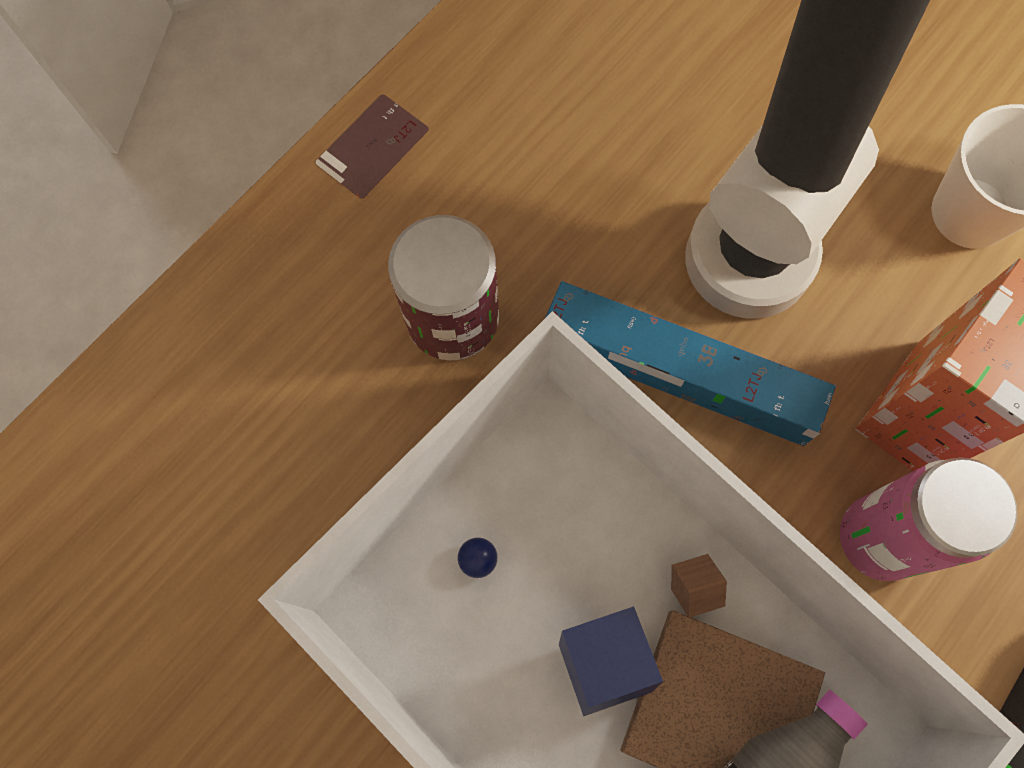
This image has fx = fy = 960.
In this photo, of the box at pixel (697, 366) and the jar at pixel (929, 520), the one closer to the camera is the jar.
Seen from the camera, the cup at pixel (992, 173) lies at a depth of 77.7cm.
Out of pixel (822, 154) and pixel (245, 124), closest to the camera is pixel (822, 154).
